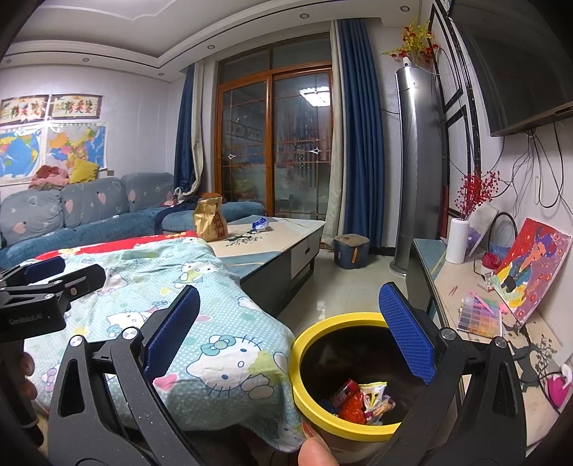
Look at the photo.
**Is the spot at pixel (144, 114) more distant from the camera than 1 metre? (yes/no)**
Yes.

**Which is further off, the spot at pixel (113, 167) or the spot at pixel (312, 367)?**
Looks like the spot at pixel (113, 167).

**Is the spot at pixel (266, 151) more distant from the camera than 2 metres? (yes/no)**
Yes.

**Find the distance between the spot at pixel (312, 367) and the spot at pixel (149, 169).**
roughly 3.61 metres

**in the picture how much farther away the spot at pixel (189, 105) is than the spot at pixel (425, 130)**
Roughly 1.18 metres.

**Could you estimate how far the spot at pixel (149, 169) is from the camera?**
Roughly 2.94 metres.

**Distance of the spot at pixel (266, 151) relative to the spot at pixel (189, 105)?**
My estimate is 1.38 metres.

